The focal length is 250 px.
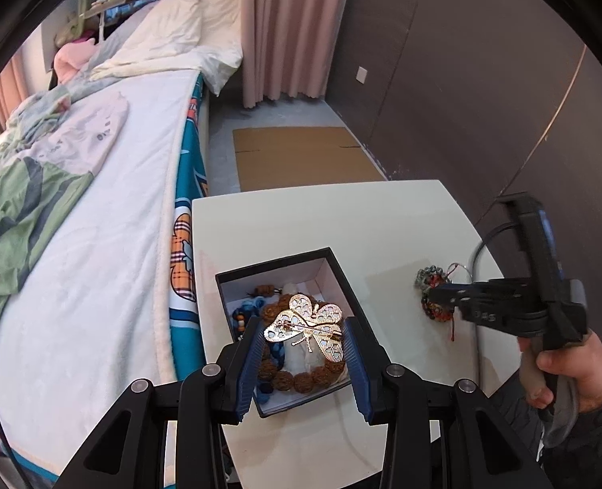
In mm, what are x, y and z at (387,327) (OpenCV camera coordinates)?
(94, 89, 245)

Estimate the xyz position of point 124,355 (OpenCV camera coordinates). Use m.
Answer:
(-0.175, 0.106, 0.178)

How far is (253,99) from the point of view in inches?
49.41

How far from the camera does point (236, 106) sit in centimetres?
142.5

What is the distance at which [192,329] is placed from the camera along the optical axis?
0.727ft

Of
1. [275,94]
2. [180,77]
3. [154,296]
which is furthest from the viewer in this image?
[275,94]

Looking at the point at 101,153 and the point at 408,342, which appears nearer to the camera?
the point at 408,342

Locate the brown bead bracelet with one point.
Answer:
(300, 379)

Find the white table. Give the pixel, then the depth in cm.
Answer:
(380,221), 33.5 cm

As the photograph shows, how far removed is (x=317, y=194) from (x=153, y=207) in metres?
0.23

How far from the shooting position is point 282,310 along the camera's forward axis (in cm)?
20.6

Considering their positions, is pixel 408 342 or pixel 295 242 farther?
pixel 295 242

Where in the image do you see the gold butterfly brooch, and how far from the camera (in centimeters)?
[307, 326], 19.1 centimeters

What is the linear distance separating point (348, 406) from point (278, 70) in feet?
5.41

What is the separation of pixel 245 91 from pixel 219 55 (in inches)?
11.92

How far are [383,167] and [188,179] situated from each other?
103.9 centimetres

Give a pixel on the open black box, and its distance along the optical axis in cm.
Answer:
(274,264), 21.0 cm

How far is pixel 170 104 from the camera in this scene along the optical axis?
496mm

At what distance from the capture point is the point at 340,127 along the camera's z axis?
4.621ft

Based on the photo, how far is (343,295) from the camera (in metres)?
0.21

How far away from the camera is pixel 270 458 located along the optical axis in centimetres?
15.2
